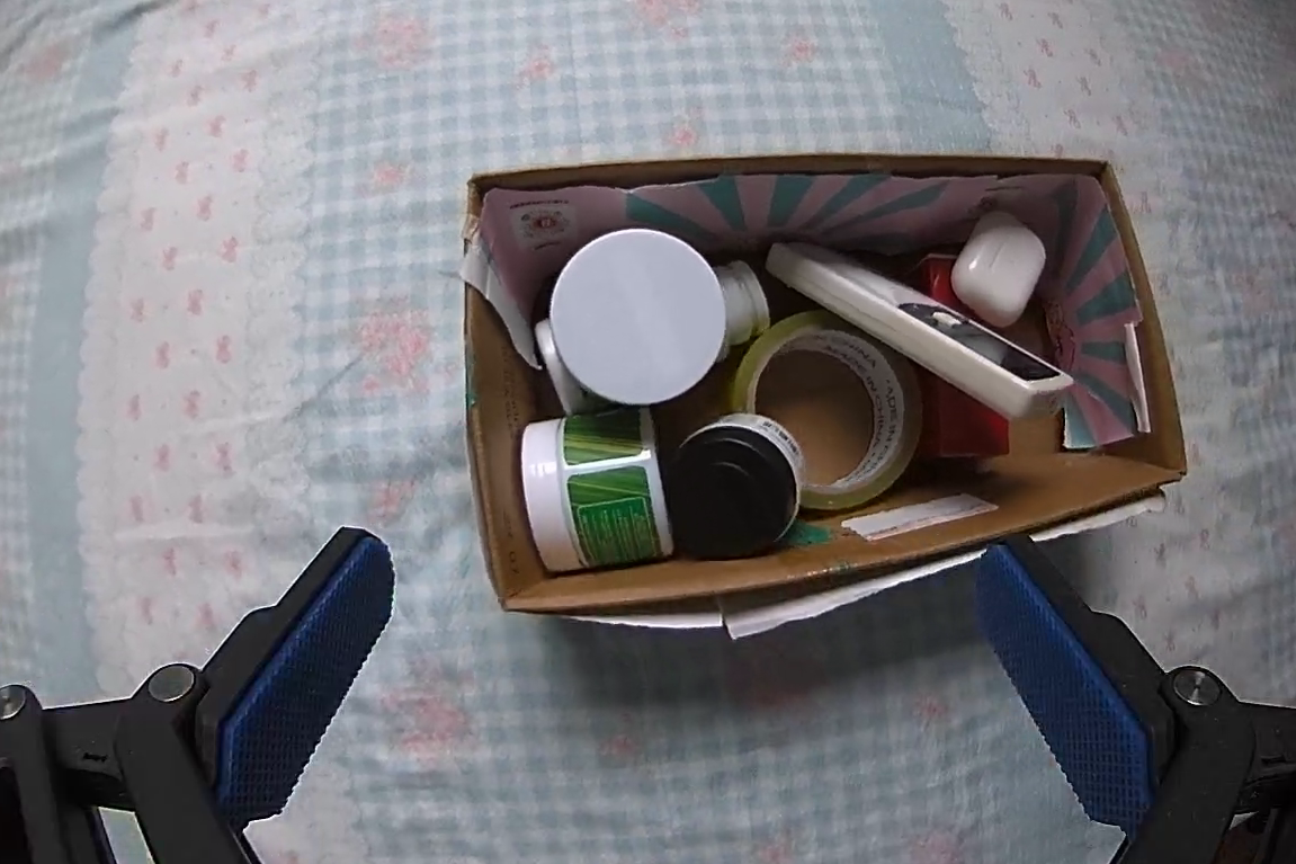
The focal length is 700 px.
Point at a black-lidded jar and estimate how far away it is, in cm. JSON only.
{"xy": [733, 491], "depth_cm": 26.7}
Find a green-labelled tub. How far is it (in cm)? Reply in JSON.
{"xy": [592, 491], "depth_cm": 26.5}
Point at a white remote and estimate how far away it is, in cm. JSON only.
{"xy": [913, 328], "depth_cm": 28.2}
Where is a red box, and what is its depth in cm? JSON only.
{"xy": [964, 418], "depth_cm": 31.3}
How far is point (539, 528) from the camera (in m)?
0.26
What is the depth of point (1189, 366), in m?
0.40
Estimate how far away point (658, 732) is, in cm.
29.7
